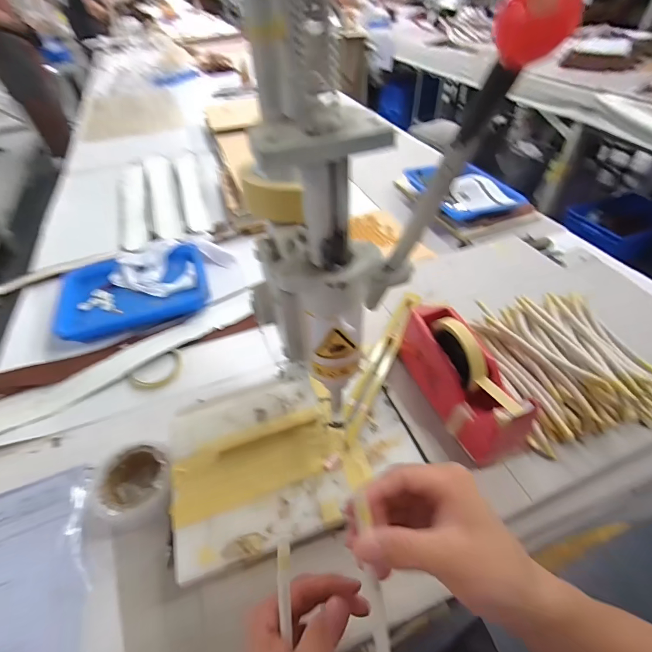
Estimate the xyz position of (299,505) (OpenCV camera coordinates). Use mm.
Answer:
(-30, 207, 409)

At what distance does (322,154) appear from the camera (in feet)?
0.702

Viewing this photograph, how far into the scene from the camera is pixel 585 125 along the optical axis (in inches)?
61.60

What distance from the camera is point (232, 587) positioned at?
1.362 ft

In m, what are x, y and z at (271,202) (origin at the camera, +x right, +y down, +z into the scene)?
(-0.051, -0.116, 0.337)

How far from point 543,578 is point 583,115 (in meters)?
1.982

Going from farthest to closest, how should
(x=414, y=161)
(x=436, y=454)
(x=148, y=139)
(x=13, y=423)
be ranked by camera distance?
(x=148, y=139) → (x=414, y=161) → (x=13, y=423) → (x=436, y=454)

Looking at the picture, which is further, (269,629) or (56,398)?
(56,398)

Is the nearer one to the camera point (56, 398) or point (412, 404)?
point (412, 404)

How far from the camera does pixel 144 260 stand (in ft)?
2.565

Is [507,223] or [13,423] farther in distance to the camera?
[507,223]

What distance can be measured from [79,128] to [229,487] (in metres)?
1.737

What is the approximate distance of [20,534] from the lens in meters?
0.444

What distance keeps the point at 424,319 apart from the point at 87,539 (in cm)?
50.6

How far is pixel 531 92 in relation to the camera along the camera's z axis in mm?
1729

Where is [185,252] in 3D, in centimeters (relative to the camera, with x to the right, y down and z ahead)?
(-30.7, -16.1, 78.1)

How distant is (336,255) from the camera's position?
26.8cm

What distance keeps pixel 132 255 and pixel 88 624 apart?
0.643 metres

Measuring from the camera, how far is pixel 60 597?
1.338 feet

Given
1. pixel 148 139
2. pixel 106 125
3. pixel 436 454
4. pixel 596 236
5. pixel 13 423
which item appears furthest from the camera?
pixel 596 236

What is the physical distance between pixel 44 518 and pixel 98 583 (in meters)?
0.115

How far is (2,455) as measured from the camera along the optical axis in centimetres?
51.3

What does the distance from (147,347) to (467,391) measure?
54.1cm
